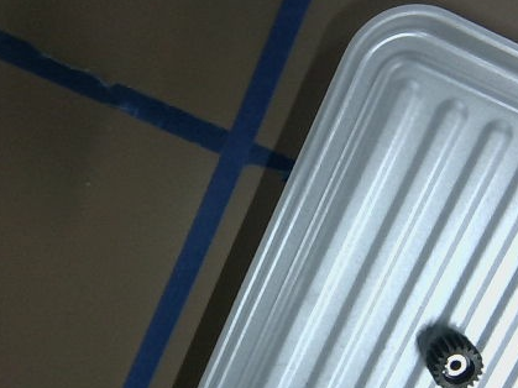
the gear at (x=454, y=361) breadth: 2.3 centimeters
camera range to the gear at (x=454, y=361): 23.8 centimeters
